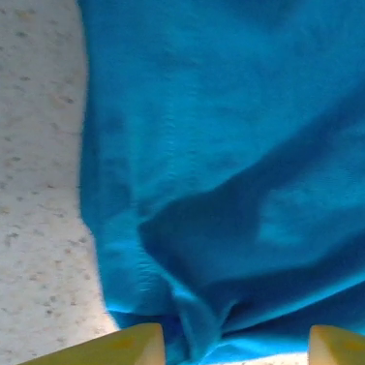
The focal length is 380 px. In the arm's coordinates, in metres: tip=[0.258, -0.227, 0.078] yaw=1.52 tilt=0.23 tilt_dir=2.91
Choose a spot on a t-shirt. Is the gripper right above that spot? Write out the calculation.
T-shirt: pixel (307, 149)
Where the gripper would land: (230, 279)
Offset right in the picture ≈ 0.025 m
Offset up in the picture ≈ 0.044 m
Picture right, in the arm's axes = (cos(yaw), sin(yaw)) = (cos(1.52), sin(1.52)) = (0.051, 0.999)
Picture up, in the arm's axes = (-sin(yaw), cos(yaw)) = (-0.999, 0.051)
Move = offset right × picture right + offset up × picture up = 0.025 × (0.051, 0.999) + 0.044 × (-0.999, 0.051) = (-0.043, 0.027) m
New position = tip + move = (0.258, -0.227) + (-0.043, 0.027) = (0.215, -0.200) m
Distance to move = √((-0.043)² + 0.027²) = 0.051 m
Lined up (within 0.02 m)? 0.051 ≥ 0.02, so no
